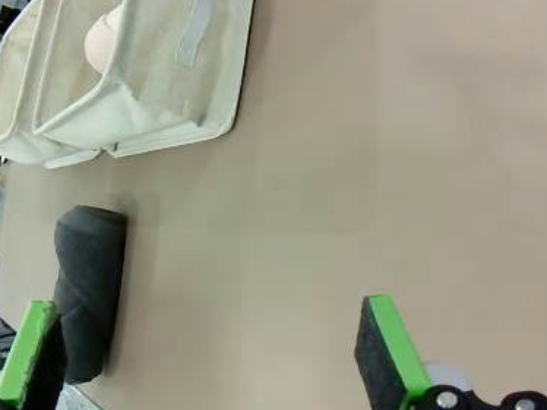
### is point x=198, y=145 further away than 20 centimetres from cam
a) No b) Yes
b)

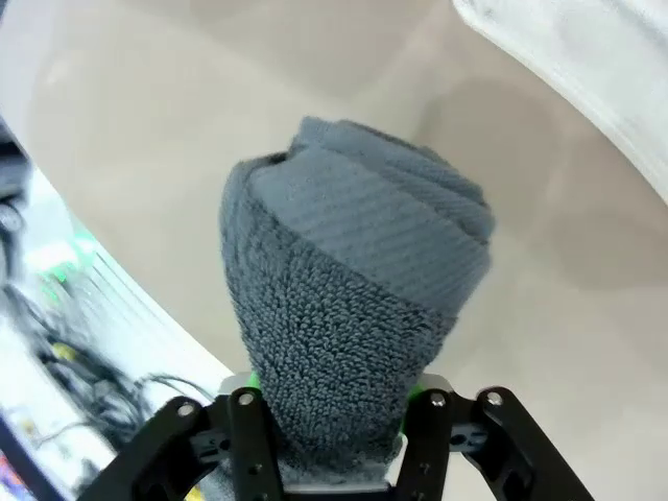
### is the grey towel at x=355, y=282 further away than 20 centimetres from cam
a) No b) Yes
a)

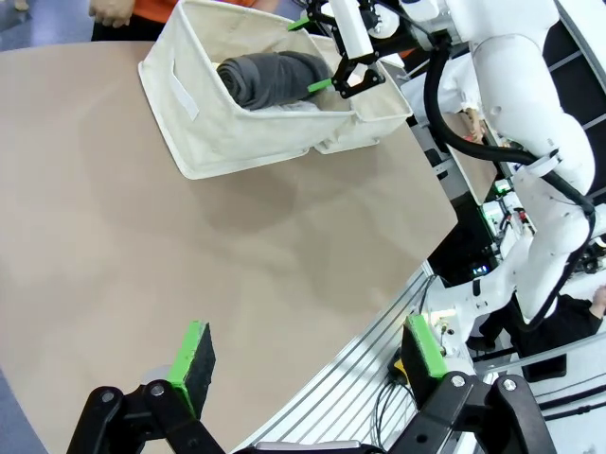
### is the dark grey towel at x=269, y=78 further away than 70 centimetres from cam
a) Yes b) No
b)

